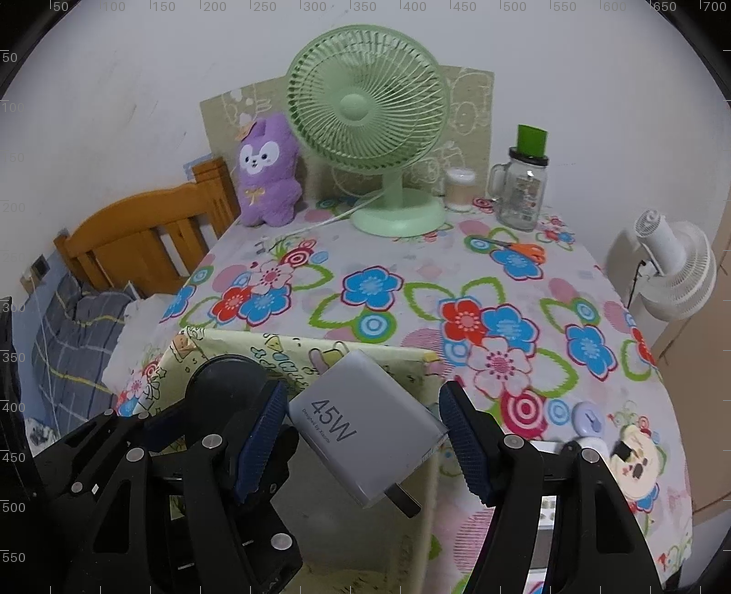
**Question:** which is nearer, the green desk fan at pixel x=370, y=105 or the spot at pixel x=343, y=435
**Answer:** spot at pixel x=343, y=435

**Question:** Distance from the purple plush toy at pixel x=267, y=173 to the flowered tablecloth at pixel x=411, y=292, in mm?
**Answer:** 335

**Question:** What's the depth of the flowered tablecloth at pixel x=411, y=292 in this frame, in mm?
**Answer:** 342

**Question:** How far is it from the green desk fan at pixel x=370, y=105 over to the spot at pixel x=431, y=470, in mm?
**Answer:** 344

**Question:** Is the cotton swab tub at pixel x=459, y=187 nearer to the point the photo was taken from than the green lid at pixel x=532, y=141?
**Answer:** no

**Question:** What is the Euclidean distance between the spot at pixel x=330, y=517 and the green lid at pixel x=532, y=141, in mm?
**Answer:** 536

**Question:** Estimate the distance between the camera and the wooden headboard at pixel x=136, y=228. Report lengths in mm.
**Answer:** 582

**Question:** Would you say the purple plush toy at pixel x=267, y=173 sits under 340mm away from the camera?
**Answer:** no

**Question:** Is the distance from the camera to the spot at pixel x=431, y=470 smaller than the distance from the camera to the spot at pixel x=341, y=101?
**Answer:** yes

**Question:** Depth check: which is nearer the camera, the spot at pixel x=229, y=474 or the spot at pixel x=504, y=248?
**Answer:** spot at pixel x=229, y=474

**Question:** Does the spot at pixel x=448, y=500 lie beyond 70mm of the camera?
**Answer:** yes

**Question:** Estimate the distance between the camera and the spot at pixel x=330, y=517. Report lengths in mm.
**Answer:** 170

